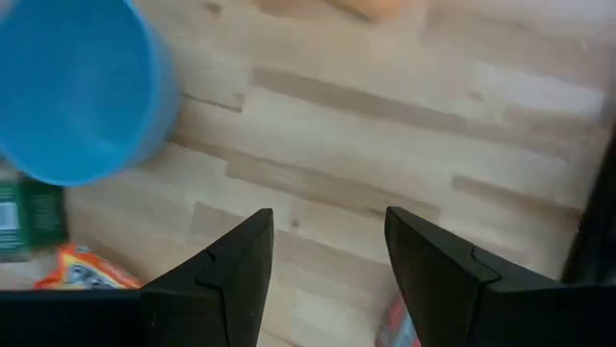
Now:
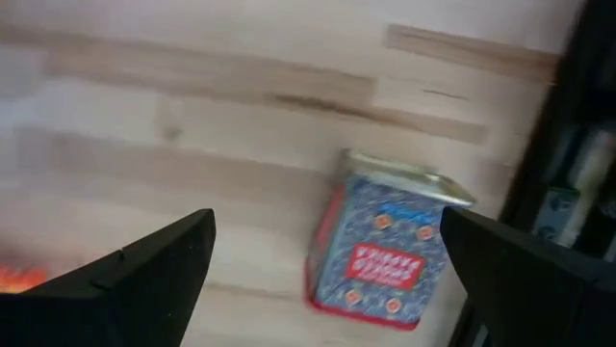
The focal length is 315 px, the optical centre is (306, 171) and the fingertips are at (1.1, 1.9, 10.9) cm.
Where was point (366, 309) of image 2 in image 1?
out of view
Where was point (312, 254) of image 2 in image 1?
[382, 334]
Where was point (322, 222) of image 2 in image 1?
[393, 309]
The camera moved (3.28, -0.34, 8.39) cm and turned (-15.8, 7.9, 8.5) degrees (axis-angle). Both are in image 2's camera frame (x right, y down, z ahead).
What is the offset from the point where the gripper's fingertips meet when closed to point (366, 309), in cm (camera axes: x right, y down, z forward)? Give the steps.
Same point in image 1: out of view, so can't triangulate
Depth by eye ≈ 16.5 cm
Right of the camera = (x - centre x) · depth / focal length = (366 - 306) · 16.5 / 315 = 3.1 cm
Down from the camera = (y - centre y) · depth / focal length = (309 - 171) · 16.5 / 315 = 7.2 cm
From the fingertips = (right, down, depth) - fingertips = (3.1, 7.2, 16.5) - (1.1, 1.9, 10.9) = (2.0, 5.3, 5.6) cm
Would the fingertips close on that exact spot? no
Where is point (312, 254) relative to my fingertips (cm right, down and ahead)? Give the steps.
Same point in image 1: (382, 334)
Lens distortion: small
Corrected for the turn = (382, 334) rotated by (15.8, -7.9, -8.5) degrees = (347, 225)
Disparity in x = 347 - 312 = 35 px
Pixels from centre = 347 - 306 = 41 px
Depth = (focal length · move right - pixels from centre · move ahead) / disparity = (315 · 3.28 - 41 · 8.39) / 35 = (1033.2 - 343.99) / 35 = 689.21 / 35 = 19.7 cm
Right of the camera = (x - centre x) · depth / focal length = (312 - 306) · 19.7 / 315 = 0.4 cm
Down from the camera = (y - centre y) · depth / focal length = (254 - 171) · 19.7 / 315 = 5.2 cm
From the fingertips = (right, down, depth) - fingertips = (0.4, 5.2, 19.7) - (1.1, 1.9, 10.9) = (-0.7, 3.3, 8.8) cm
Would the fingertips close on that exact spot? no
